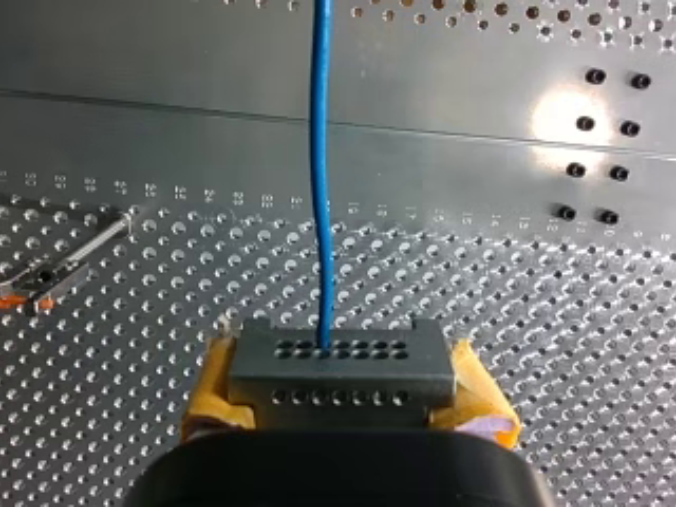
Which object has the greater depth, the orange-tipped clip at (41, 279) or the point at (432, 275)?
point at (432, 275)
what is distance between the orange-tipped clip at (41, 279) and the point at (203, 94)
Use inches. Just the number.
6.5
How far away does the point at (203, 94) sit from the point where this was shot (inches)? Just the number.
16.4
Give an estimate of the distance between the point at (647, 195) and the point at (385, 81). Use inches. Just the number.
7.7
How far back from the lens is the point at (110, 163) (inches)? Just the number.
16.9
What is the distance between the camera and the point at (385, 81) (inches)? Just the number.
16.4
Estimate how far from the lens the point at (366, 68) is. Use inches. Just the number.
16.3
